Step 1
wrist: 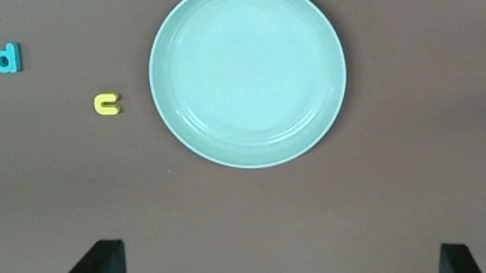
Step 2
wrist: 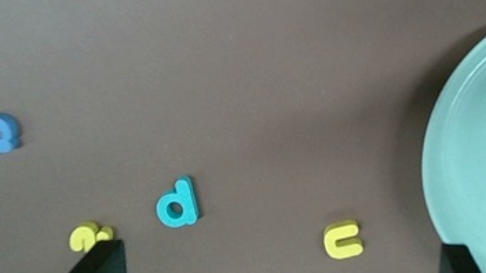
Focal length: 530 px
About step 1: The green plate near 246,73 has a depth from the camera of 22.0 in.
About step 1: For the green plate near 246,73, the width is 7.8 in.
